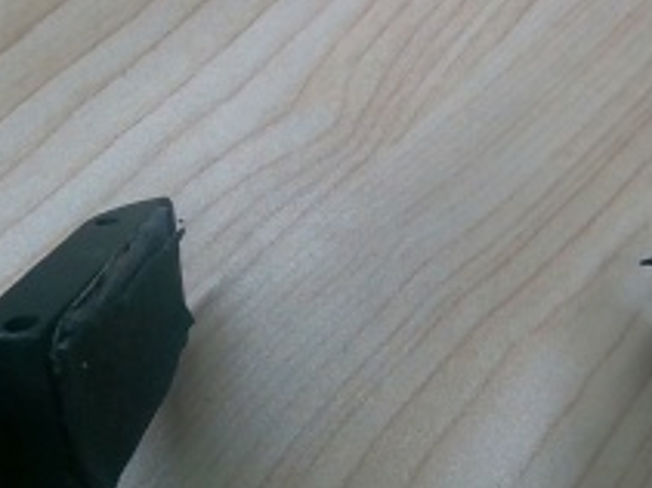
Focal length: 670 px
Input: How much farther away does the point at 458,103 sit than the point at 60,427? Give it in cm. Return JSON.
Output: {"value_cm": 5.6}
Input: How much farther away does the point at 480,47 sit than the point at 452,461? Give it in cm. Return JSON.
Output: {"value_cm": 3.2}
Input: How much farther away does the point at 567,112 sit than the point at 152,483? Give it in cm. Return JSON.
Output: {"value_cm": 2.3}
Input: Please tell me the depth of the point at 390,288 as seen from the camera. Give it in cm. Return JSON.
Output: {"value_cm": 10.6}
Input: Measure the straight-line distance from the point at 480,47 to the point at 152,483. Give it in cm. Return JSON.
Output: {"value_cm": 9.4}
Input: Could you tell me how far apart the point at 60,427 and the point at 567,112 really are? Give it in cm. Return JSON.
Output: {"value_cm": 9.6}
